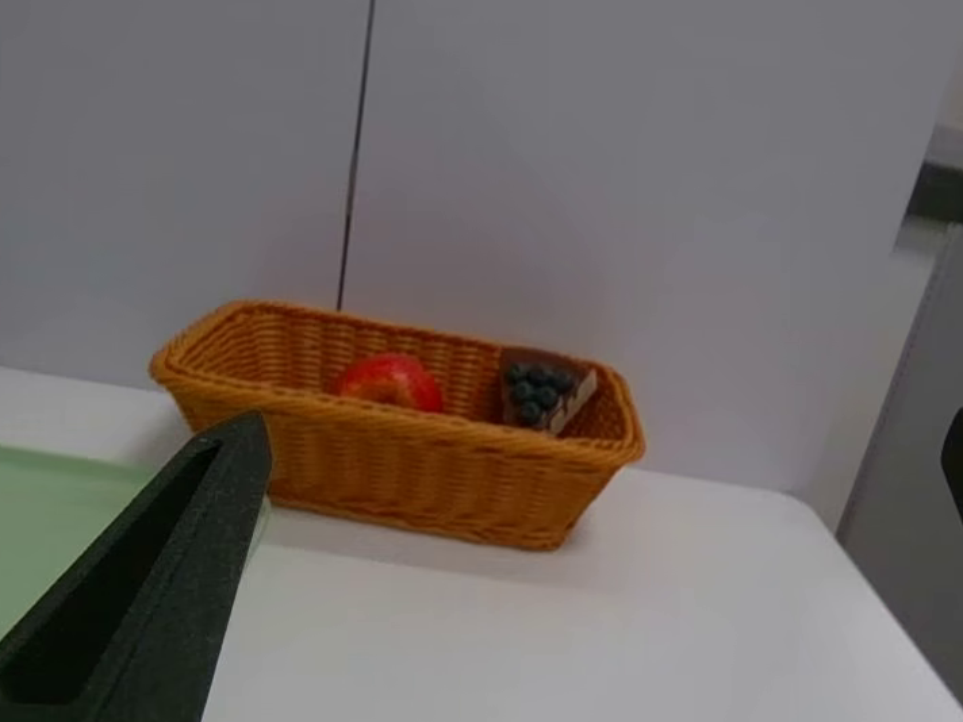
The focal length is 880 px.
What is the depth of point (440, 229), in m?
0.638
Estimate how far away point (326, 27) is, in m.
0.583
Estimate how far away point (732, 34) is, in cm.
59.0
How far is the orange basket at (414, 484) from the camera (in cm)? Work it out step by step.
Physical size ≈ 26.4 cm
Edge pixels: (155, 380), (623, 468)
Size in the image = sqrt((623 - 155)^2 + (468 - 380)^2) = 476 px
Depth = focal length * physical size / size in the image = 880 * 26.4 / 476 = 48.8 cm
